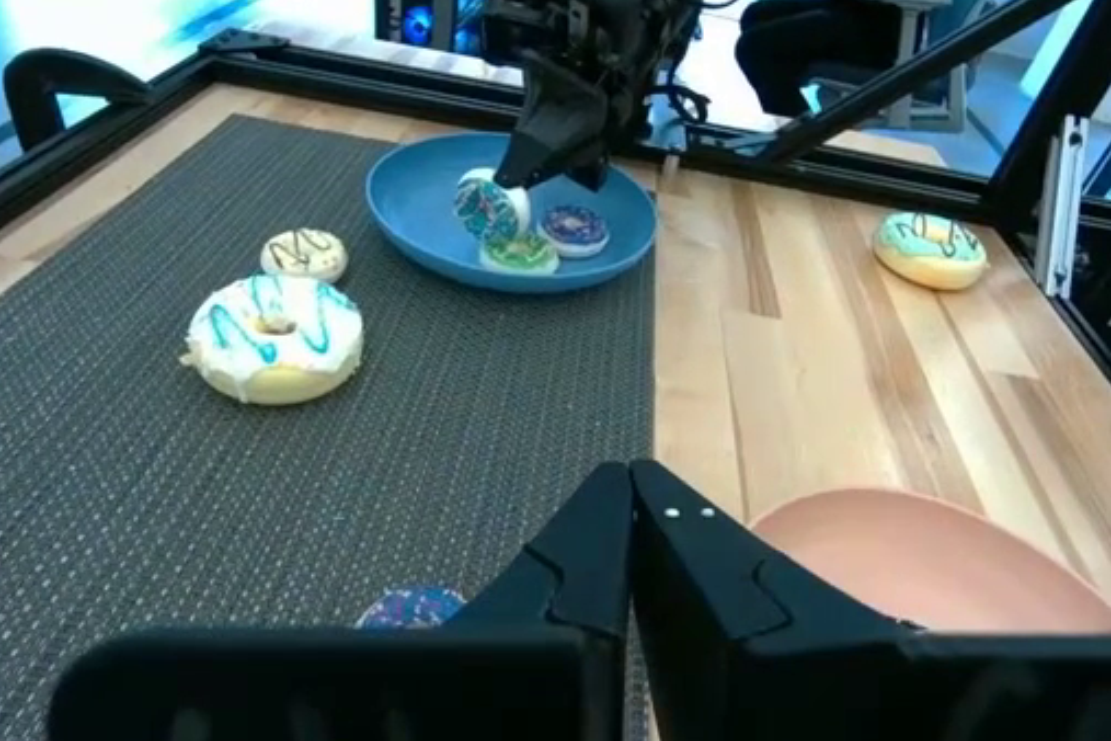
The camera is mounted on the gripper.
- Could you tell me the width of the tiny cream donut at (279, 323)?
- 8.4 cm
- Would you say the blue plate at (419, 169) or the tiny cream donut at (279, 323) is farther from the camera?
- The blue plate
